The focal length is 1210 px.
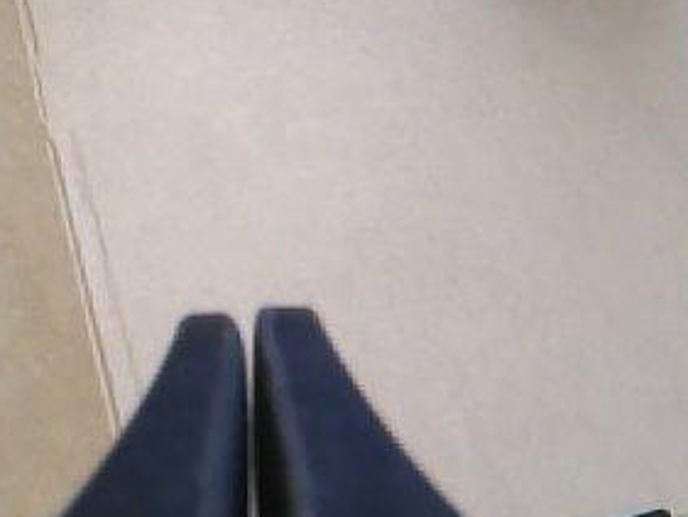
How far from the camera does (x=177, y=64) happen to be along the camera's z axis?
1.182 ft

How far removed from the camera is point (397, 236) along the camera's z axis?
13.20 inches

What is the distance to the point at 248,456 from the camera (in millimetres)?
101

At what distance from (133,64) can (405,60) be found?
8.5 cm

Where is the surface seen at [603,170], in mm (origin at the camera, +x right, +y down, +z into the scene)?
(75, -26, 362)

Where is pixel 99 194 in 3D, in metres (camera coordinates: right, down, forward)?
(-0.067, -0.017, 0.327)

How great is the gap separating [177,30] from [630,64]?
14.4 cm

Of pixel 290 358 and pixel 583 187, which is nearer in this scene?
pixel 290 358

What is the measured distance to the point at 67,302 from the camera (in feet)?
0.979

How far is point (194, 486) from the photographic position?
8.7 centimetres

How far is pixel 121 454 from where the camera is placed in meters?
0.091

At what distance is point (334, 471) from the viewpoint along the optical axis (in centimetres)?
8.9

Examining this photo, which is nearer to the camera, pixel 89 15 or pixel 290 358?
pixel 290 358

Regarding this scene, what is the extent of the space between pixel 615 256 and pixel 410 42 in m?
0.093

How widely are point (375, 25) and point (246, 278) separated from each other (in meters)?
0.109

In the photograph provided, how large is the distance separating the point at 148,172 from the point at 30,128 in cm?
3.5

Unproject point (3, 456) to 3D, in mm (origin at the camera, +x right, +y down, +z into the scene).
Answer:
(-67, 39, 241)

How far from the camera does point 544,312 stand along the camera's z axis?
32.9cm

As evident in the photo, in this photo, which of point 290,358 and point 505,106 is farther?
point 505,106

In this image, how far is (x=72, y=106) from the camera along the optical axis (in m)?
0.344

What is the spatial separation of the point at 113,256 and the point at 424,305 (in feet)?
0.270
